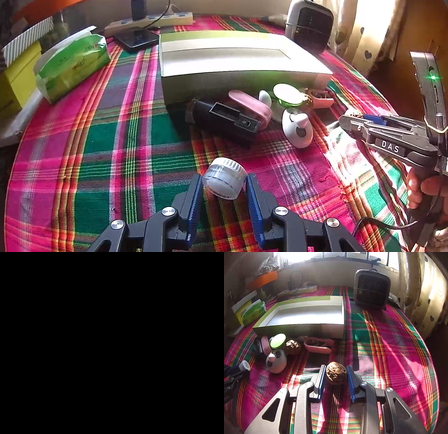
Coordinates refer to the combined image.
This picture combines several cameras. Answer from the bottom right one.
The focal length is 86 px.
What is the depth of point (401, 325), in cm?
20.9
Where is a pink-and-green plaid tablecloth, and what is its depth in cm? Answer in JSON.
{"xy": [385, 338], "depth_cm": 16.9}
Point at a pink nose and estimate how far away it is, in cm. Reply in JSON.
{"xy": [271, 357], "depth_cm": 11.1}
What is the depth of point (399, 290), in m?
0.32
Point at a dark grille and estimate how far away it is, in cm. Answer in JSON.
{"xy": [372, 289], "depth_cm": 20.4}
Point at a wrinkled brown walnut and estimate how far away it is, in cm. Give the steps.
Position in the image: (336, 374)
Opposite edges: (335, 361), (336, 384)
Size in pixels = √((336 - 335)² + (384 - 361)²) = 23 px
True size ≈ 2.9 cm
Depth = focal length × true size / size in pixels = 86 × 2.9 / 23 = 10.8 cm
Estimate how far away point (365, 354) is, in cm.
14.5
